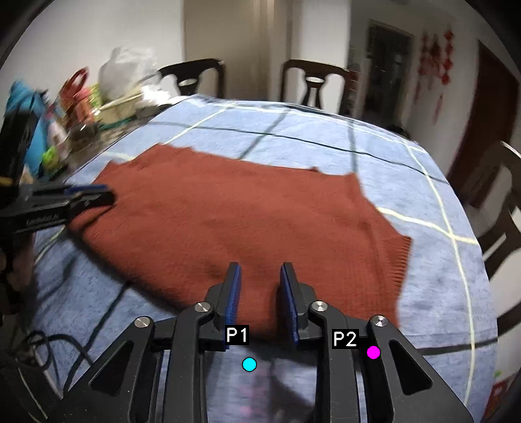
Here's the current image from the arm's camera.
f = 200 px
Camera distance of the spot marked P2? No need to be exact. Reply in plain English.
The camera is 50 millimeters from the spot marked P2.
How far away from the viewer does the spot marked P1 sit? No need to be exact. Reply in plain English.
About 102 millimeters from the camera.
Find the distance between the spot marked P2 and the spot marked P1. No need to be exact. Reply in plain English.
I get 82 millimeters.
